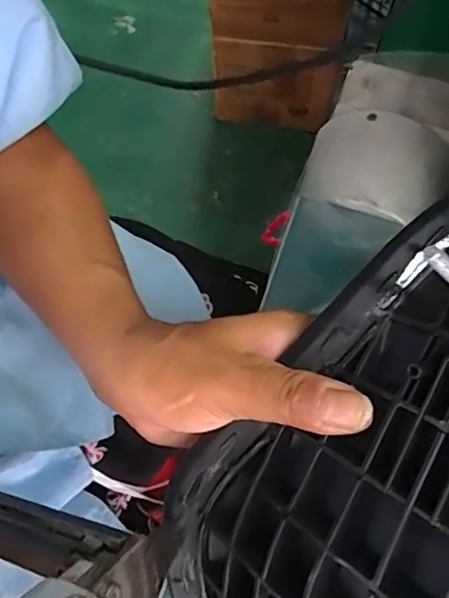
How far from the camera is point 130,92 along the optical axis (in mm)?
1216

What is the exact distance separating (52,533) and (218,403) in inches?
3.82

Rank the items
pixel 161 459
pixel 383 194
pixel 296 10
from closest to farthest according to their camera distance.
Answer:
1. pixel 383 194
2. pixel 161 459
3. pixel 296 10

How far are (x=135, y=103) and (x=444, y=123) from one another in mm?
1009

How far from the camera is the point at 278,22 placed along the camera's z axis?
0.90 metres

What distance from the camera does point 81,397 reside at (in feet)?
1.34

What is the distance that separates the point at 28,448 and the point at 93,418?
0.05 m

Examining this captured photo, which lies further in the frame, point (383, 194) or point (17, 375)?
point (17, 375)

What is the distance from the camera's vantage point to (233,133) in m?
1.24

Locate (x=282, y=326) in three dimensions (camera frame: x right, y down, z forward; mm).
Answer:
(24, 11, 222)

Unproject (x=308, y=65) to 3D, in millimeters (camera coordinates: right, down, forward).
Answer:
(162, -447, 990)

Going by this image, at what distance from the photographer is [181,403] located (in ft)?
0.69

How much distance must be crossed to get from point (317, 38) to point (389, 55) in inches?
25.33

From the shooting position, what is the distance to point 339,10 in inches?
33.49

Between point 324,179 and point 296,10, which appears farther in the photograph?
point 296,10

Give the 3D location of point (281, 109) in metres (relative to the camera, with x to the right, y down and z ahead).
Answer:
(0.128, -0.425, 1.170)

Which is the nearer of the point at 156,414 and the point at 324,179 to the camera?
the point at 156,414

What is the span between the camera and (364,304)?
0.21 m

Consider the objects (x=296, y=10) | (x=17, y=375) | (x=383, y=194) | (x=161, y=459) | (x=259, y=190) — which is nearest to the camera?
(x=383, y=194)

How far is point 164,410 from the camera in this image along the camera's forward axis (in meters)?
0.22

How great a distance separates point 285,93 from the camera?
1112 millimetres

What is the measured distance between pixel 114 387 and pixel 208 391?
1.96 inches

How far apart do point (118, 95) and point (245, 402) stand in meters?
1.15
